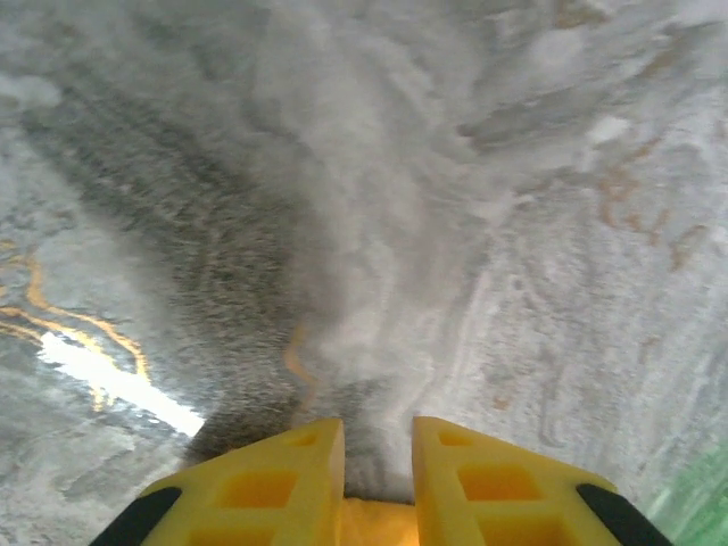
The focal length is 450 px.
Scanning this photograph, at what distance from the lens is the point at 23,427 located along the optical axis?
0.09 m

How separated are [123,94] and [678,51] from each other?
11.2cm

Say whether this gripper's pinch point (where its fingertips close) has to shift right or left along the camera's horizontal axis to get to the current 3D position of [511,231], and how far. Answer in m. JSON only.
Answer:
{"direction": "right", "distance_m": 0.033}

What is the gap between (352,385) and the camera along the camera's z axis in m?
0.11

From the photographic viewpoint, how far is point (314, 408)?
0.11 m

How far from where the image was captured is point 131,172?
0.07 metres

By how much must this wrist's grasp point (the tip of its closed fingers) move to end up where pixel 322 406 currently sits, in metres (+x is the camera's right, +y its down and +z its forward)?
(-0.013, -0.001, 0.020)

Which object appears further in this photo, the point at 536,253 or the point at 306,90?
the point at 536,253

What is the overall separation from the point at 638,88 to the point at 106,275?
11.6 centimetres

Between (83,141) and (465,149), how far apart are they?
67 mm

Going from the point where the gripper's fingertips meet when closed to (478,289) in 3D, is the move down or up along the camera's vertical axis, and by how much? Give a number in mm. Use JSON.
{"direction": "up", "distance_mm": 31}

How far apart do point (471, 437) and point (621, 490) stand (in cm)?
20.1

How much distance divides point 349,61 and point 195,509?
71 mm

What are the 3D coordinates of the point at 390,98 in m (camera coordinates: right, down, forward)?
(0.004, -0.031, 0.080)

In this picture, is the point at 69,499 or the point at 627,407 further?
the point at 627,407

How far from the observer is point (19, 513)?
0.315ft

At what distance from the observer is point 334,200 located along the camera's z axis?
8.6cm

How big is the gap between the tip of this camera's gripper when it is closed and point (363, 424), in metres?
0.03

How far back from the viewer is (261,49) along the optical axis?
0.07 meters

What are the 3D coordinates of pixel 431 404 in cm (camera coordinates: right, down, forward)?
(1.8, 3.8, 13.0)

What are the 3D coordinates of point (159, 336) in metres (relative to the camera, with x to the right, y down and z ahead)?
(-0.041, 0.012, 0.087)

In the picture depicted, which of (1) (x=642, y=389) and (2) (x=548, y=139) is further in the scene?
(1) (x=642, y=389)

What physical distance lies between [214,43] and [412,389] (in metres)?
0.09

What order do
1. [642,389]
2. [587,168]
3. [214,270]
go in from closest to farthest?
1. [214,270]
2. [587,168]
3. [642,389]

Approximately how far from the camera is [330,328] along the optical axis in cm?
10.1

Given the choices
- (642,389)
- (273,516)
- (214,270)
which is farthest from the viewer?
(642,389)

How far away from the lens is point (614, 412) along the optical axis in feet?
0.58
